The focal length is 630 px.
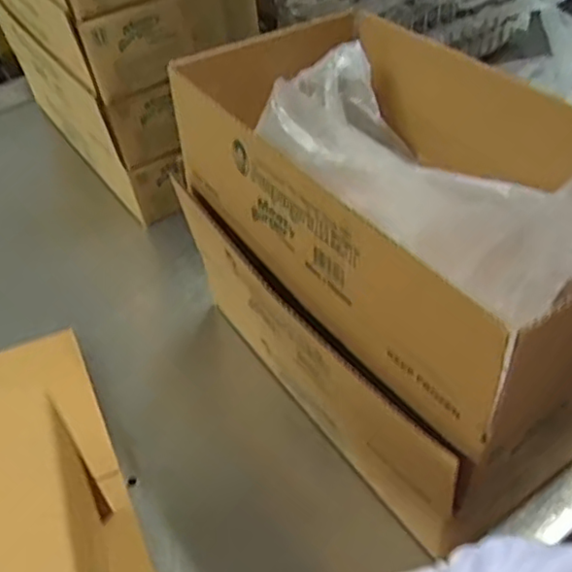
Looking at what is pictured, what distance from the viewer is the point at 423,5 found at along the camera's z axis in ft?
3.026

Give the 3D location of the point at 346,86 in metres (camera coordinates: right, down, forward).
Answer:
(0.057, -0.185, 0.621)

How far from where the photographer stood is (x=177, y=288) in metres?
0.819

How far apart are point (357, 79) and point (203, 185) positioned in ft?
0.580

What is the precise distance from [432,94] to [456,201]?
15.4cm

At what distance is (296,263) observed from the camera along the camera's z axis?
0.505 meters

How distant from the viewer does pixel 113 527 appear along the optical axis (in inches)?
20.96

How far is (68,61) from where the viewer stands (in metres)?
0.766

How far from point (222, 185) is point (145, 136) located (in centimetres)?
27.4

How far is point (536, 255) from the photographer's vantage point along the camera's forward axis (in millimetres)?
422

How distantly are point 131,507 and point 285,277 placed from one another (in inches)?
9.83

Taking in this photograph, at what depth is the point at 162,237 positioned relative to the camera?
0.863 metres

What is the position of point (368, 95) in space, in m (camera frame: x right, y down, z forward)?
(0.079, -0.178, 0.626)

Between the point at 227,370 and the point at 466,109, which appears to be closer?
the point at 466,109

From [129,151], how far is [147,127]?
37 millimetres

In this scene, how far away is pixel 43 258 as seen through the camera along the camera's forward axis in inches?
32.20

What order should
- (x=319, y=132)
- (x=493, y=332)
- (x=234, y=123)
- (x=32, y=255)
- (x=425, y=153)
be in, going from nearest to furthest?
(x=493, y=332) < (x=234, y=123) < (x=319, y=132) < (x=425, y=153) < (x=32, y=255)

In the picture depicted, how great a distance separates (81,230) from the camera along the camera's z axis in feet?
3.052

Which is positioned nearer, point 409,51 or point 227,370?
point 409,51

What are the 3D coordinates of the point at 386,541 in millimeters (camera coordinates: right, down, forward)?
(93, 236, 558)

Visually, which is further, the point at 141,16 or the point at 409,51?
the point at 141,16

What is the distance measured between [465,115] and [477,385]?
31.1 centimetres

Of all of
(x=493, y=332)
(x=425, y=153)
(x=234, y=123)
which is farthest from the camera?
(x=425, y=153)
